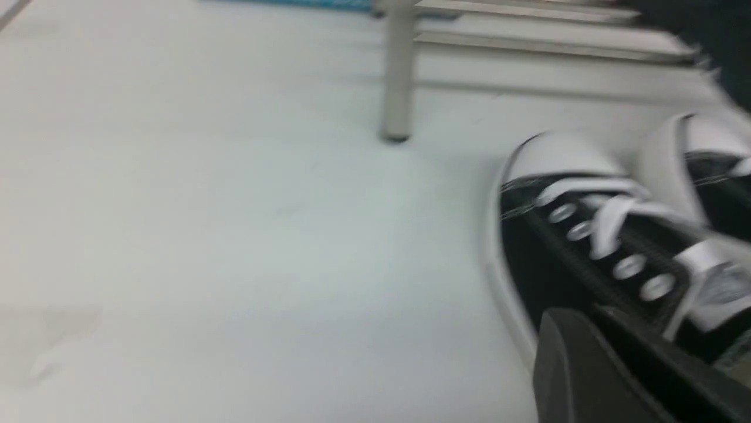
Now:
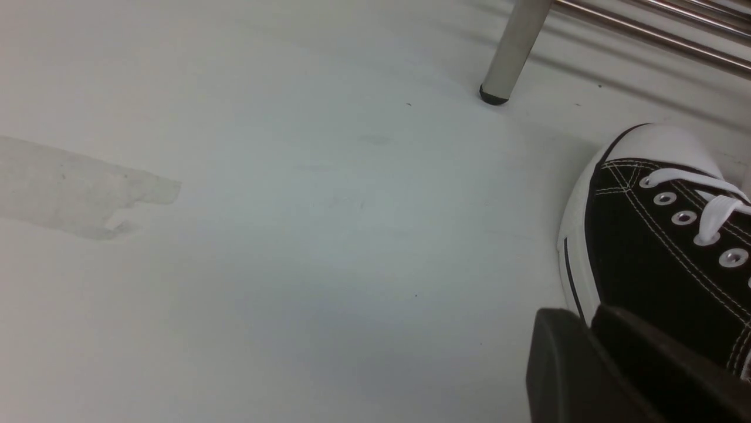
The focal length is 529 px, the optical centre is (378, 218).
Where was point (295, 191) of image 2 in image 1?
[217, 286]
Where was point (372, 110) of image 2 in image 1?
[281, 179]
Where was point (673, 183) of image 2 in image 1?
[566, 196]
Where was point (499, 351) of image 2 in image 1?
[443, 398]
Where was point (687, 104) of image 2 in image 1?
[581, 93]
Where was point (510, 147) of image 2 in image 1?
[421, 182]
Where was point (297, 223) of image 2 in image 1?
[224, 320]
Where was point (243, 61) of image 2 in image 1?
[142, 161]
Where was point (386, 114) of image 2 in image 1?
[296, 180]
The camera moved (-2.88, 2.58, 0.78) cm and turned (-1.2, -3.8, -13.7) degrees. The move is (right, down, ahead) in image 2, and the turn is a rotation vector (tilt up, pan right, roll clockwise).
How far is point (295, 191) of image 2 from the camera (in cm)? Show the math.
Same point in image 1: (217, 286)
Lens distortion: small
With the camera's turn undone = (217, 286) rotated by (1.2, 3.8, 13.7) degrees = (245, 239)
Shift in x = 245 - 295 = -50 px
Pixels from centre = 245 - 378 = -133 px
Depth = (focal length * move right - pixels from centre * move ahead) / shift = (529 * (-2.88) - (-133) * 0.78) / (-50) = (-1523.52 - (-103.74)) / (-50) = -1419.78 / (-50) = 28.4 cm
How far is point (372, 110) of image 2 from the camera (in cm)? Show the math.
Same point in image 1: (281, 179)
Lens distortion: small
With the camera's turn undone = (281, 179) rotated by (1.2, 3.8, 13.7) degrees = (330, 151)
Shift in x = 330 - 372 = -42 px
Pixels from centre = 330 - 378 = -48 px
Depth = (focal length * move right - pixels from centre * move ahead) / shift = (529 * (-2.88) - (-48) * 0.78) / (-42) = (-1523.52 - (-37.44)) / (-42) = -1486.08 / (-42) = 35.4 cm
